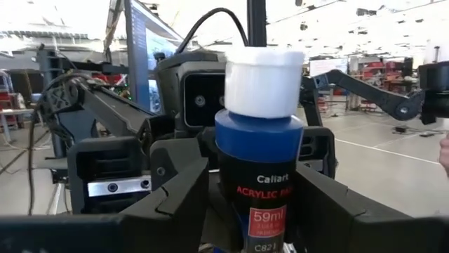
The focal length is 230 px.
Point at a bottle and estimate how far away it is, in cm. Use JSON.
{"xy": [259, 128], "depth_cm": 7.1}
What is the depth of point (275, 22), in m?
5.101
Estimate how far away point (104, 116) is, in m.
0.323
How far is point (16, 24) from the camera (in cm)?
462.8
